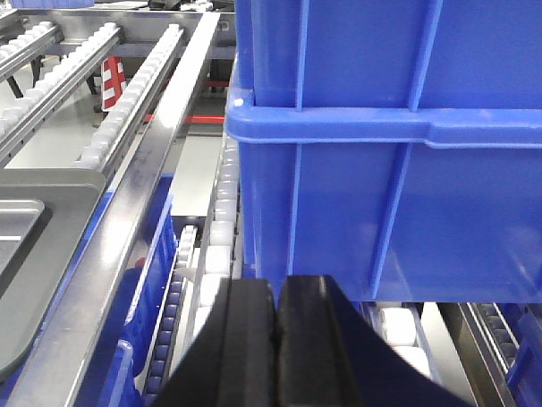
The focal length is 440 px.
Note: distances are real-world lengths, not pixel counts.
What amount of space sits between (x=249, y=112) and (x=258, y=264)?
0.431 ft

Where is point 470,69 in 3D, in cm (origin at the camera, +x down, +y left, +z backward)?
(-8.1, -12.0, -26.4)

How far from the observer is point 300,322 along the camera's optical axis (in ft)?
0.31

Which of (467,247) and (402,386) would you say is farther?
(467,247)

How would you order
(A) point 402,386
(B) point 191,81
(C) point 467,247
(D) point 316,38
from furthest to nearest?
(B) point 191,81 > (C) point 467,247 > (D) point 316,38 > (A) point 402,386

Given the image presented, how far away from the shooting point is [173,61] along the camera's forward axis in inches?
38.57

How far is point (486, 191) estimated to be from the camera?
297 millimetres

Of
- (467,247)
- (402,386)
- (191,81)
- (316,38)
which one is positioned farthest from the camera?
(191,81)

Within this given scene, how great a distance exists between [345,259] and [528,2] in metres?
0.20

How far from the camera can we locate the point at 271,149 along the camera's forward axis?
0.897 feet

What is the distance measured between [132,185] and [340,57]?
29.1cm

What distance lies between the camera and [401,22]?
251 millimetres

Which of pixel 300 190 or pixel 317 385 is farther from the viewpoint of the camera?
pixel 300 190

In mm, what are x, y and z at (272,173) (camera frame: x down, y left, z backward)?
(-19, -1, -285)

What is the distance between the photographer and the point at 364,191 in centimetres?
29.8

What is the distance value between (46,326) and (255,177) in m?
0.18

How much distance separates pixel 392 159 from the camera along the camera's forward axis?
282mm

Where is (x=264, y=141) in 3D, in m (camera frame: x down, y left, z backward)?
(-0.037, 0.004, -0.259)

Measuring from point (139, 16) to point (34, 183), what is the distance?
80.1 cm

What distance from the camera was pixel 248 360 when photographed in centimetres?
8.4

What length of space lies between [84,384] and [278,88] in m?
0.22

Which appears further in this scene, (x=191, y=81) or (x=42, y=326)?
(x=191, y=81)

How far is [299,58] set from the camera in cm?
25.1
